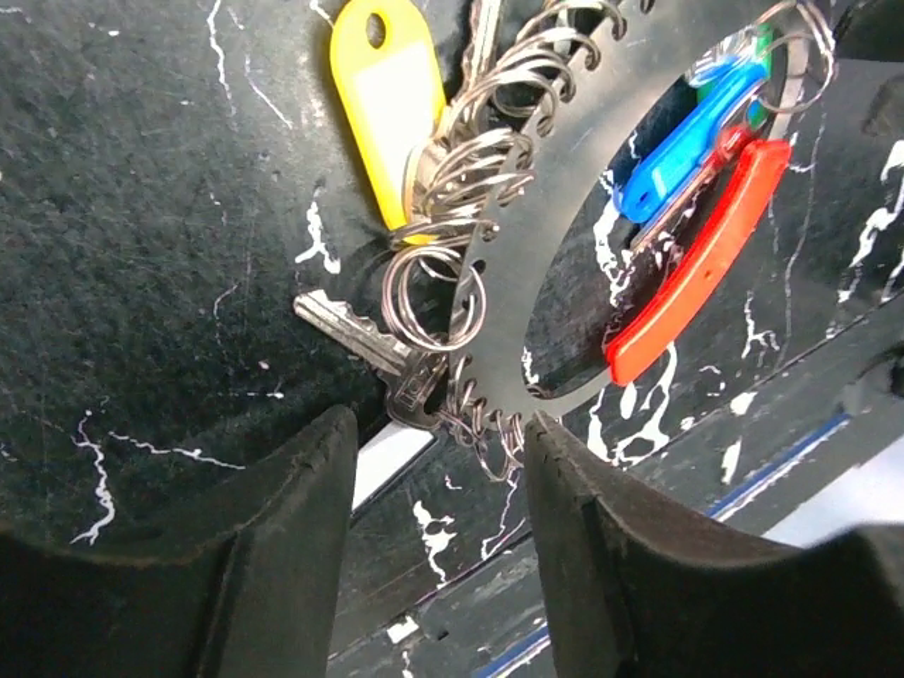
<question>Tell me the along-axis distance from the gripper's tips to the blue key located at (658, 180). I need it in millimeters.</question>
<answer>about 50 mm</answer>
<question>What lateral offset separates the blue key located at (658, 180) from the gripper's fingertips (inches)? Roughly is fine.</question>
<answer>2 in right</answer>
